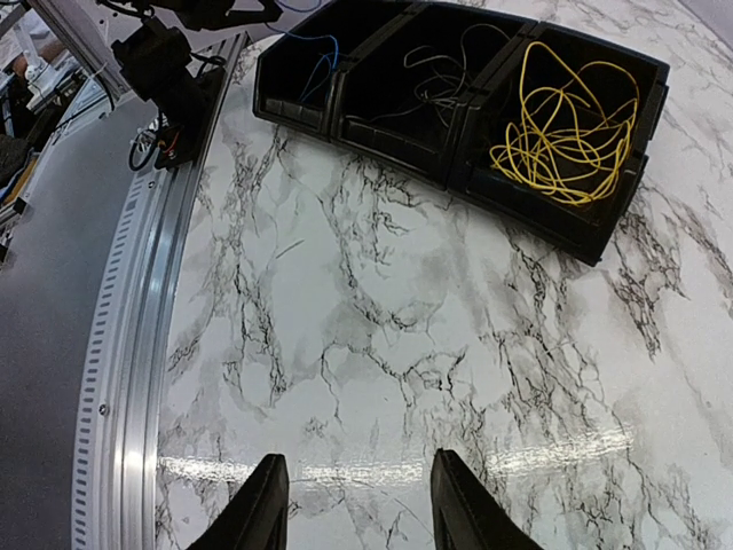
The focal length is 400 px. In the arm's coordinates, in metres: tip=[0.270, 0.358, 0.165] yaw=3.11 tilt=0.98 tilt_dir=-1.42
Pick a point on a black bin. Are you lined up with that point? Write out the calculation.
Black bin: pixel (581, 229)
Where the gripper would land if lowered straight down: (422, 470)
Offset right in the image: about 0.118 m
Offset up in the image: about 0.130 m
Image right, in the arm's axes = (cos(yaw), sin(yaw)) = (cos(3.11), sin(3.11)) = (-1.000, 0.032)
Image up, in the arm's axes = (-sin(yaw), cos(yaw)) = (-0.032, -1.000)
Move = offset right * image right + offset up * image up = 0.118 * (-1.000, 0.032) + 0.130 * (-0.032, -1.000) = (-0.122, -0.126) m
New position = tip + move = (0.270, 0.358) + (-0.122, -0.126) = (0.148, 0.232) m
Distance to move = sqrt((-0.122)^2 + (-0.126)^2) = 0.175 m
Lined up (within 0.02 m)? 0.175 >= 0.02, so no
